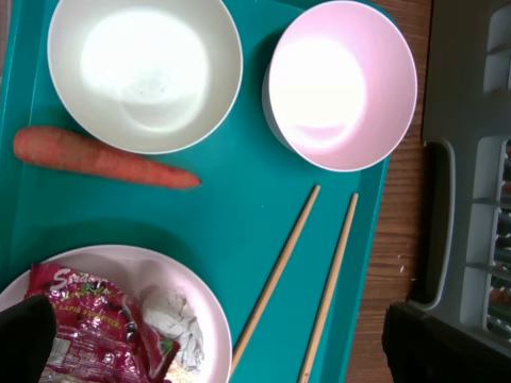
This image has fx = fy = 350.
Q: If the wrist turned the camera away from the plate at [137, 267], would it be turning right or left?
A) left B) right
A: B)
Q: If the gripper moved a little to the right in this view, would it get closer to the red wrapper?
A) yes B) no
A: B)
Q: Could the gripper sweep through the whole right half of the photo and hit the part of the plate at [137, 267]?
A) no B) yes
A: A)
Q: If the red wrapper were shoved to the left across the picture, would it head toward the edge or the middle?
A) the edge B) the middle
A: A)
